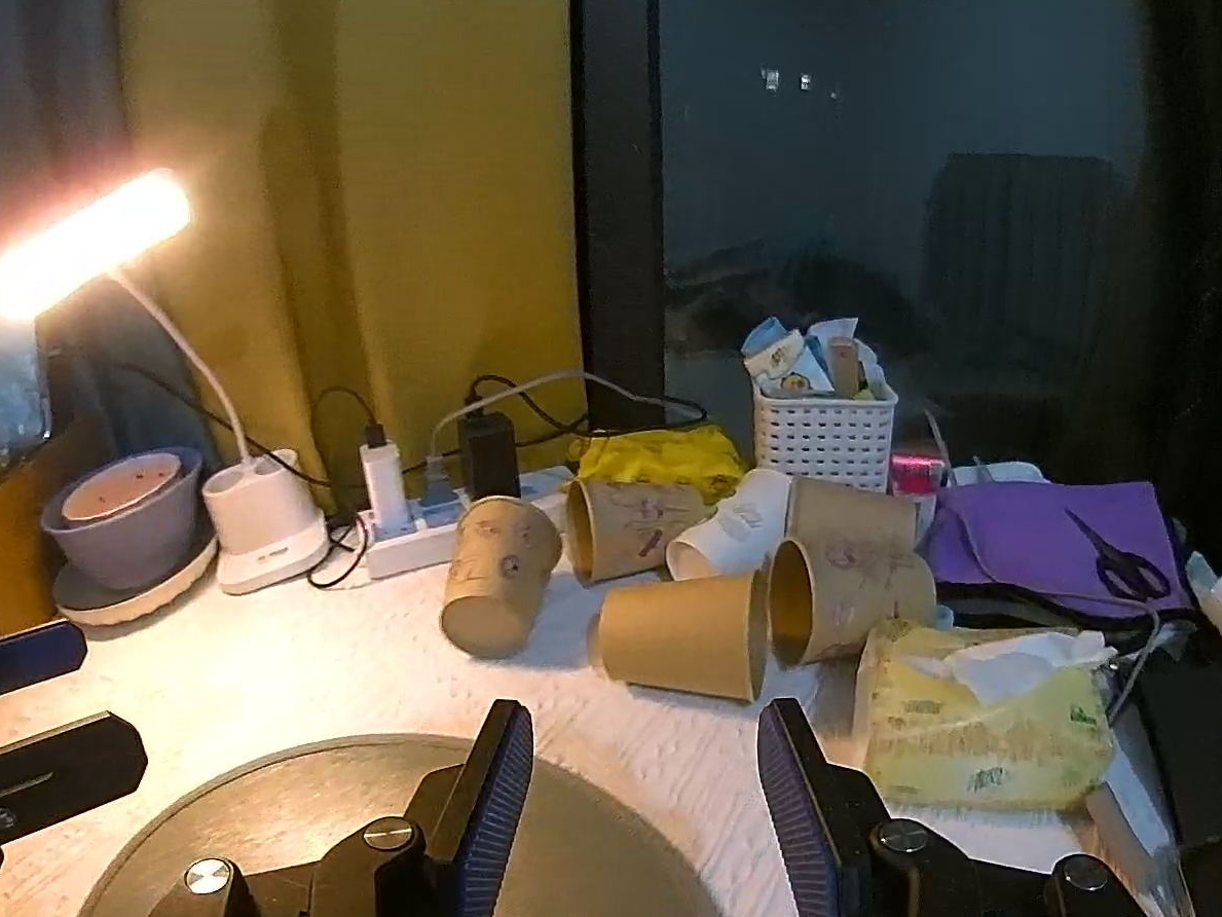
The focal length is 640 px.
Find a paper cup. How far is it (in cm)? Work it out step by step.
Position in the image: (507, 546)
Edge pixels: (467, 651), (523, 502)
Size in pixels = √((523 − 467)² + (651 − 502)²) = 159 px
Actual size ≈ 10.0 cm
Distance = focal length × actual size ÷ size in pixels = 640 × 10.0 ÷ 159 = 40.3 cm
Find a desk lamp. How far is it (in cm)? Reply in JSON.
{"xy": [267, 522], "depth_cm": 45.8}
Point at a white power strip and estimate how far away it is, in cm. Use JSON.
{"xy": [415, 550], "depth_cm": 45.4}
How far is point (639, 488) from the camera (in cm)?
42.5
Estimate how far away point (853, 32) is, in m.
0.445
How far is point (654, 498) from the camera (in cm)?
42.2
